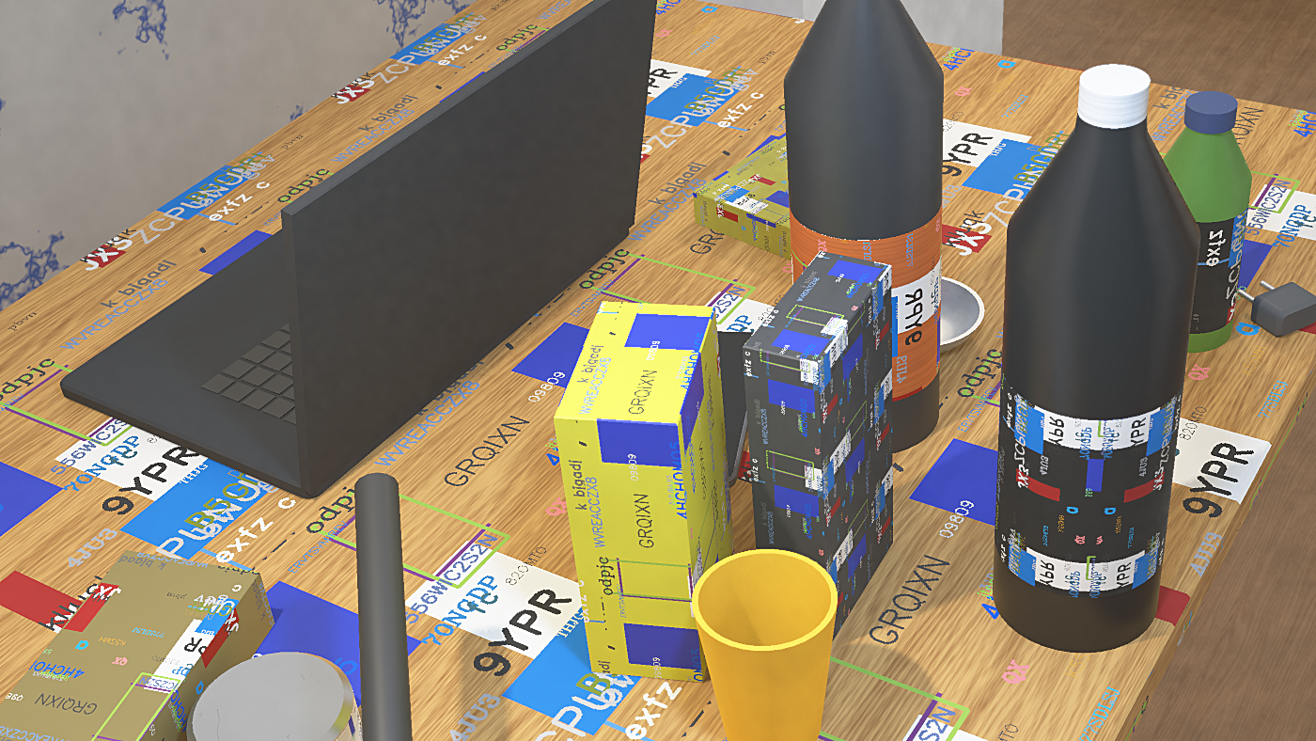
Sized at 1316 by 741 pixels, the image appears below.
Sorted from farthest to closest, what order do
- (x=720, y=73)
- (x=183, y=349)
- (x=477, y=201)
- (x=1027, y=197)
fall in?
(x=720, y=73) > (x=183, y=349) > (x=477, y=201) > (x=1027, y=197)

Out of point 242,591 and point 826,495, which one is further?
point 242,591

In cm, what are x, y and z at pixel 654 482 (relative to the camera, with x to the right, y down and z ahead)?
(-0.2, 5.4, 83.6)

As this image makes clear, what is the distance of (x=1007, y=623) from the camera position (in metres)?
0.93

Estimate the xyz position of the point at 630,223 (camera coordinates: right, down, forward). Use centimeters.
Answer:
(-2.1, -10.9, 127.5)

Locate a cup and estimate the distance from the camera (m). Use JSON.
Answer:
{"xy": [767, 616], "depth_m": 0.878}

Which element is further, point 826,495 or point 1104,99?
point 826,495

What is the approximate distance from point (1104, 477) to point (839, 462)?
0.13 m

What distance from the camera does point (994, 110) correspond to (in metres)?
1.39

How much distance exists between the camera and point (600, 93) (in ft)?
3.75

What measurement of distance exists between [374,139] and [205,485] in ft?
1.47

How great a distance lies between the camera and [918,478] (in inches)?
40.67

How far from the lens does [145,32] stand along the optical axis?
1.32 metres

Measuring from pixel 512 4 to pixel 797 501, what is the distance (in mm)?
900

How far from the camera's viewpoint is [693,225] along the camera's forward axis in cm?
129.0

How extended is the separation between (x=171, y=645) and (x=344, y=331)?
0.677ft

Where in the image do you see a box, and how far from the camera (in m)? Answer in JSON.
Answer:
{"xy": [825, 421], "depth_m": 0.842}

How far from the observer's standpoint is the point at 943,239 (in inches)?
49.00

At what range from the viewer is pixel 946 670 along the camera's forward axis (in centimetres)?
90.6
